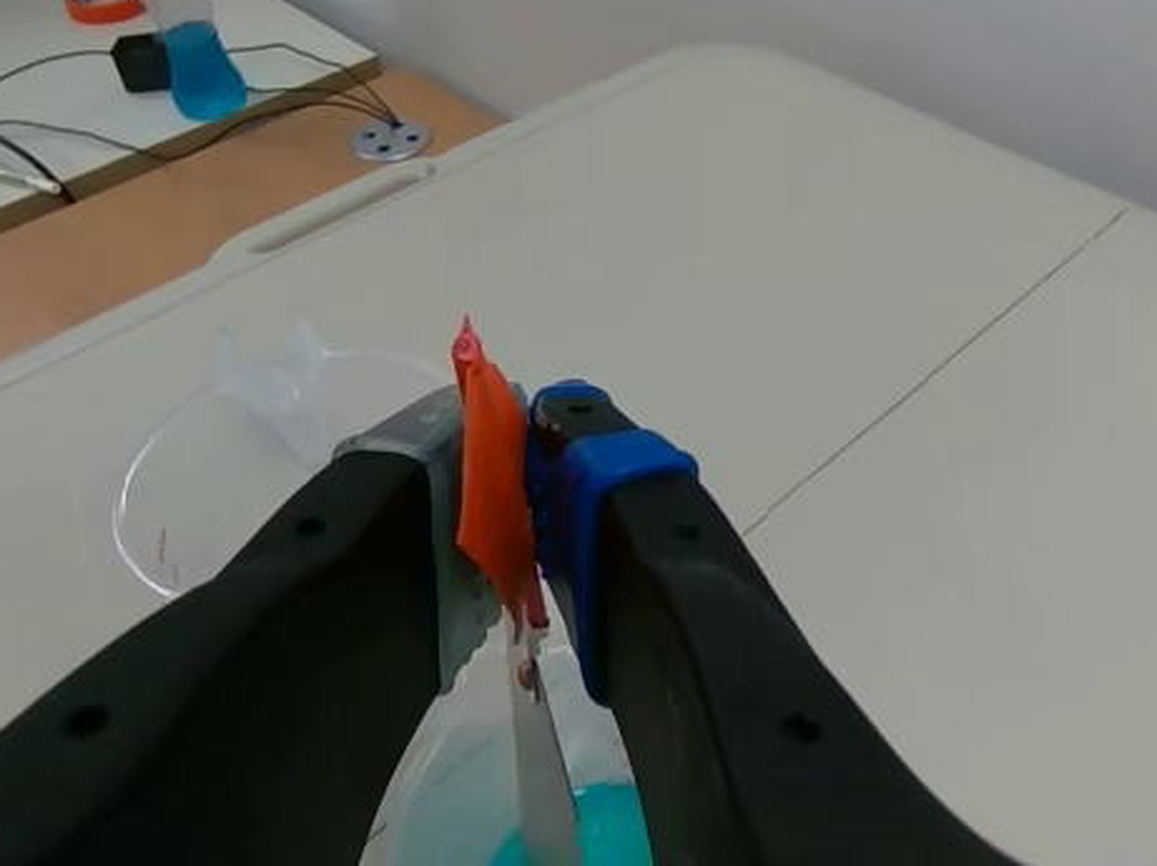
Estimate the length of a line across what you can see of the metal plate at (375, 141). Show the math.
Actual size ≈ 7.7 cm
Opposite edges: (350, 141), (430, 141)
Size in the image = 430 − 350 = 80 px
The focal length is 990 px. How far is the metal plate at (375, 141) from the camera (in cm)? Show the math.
Distance = focal length × actual size ÷ size in the image = 990 × 7.7 ÷ 80 = 95.3 cm
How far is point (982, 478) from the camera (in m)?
0.362
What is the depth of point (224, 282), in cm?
44.4
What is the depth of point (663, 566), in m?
0.085
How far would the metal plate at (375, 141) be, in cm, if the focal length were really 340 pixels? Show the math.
Distance = focal length × actual size ÷ size in the image = 340 × 7.7 ÷ 80 = 32.7 cm
